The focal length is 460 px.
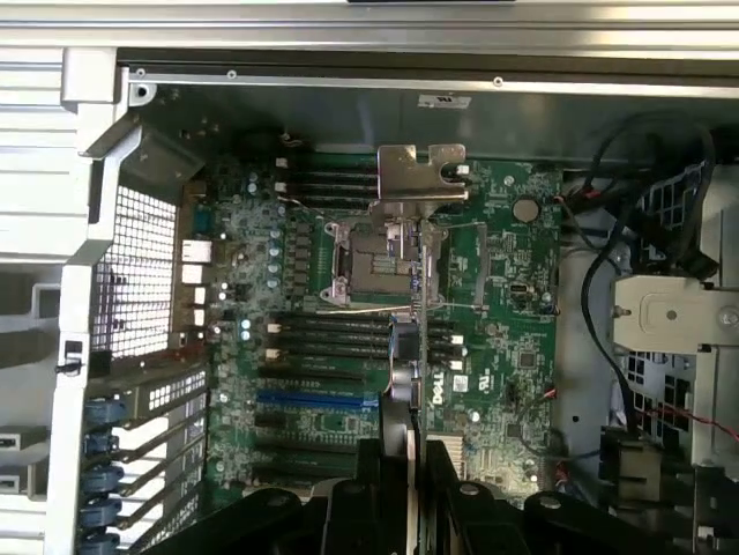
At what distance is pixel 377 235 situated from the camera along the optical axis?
380 millimetres

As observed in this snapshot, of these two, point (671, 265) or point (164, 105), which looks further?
point (671, 265)

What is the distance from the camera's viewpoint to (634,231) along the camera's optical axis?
0.344m

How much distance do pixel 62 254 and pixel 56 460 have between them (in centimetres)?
24.9

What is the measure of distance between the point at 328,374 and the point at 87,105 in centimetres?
25.0

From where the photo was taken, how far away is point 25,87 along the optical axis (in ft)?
1.404

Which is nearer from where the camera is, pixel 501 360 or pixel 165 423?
pixel 165 423

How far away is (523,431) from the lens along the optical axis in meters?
0.371

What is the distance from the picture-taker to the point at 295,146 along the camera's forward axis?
0.374 m

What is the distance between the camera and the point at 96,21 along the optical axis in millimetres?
424

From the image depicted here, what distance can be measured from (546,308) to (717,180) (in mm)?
143

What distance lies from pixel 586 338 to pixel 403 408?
285 mm

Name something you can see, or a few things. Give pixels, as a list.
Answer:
- socket (382, 258)
- gpu (424, 289)

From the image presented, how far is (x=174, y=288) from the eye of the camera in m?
0.355

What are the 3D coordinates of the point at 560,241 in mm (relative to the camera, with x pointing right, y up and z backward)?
(158, 35, -373)

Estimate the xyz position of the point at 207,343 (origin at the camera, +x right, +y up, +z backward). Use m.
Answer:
(-0.136, -0.052, -0.384)

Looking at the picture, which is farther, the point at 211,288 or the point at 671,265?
the point at 211,288

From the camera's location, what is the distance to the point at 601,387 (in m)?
0.373
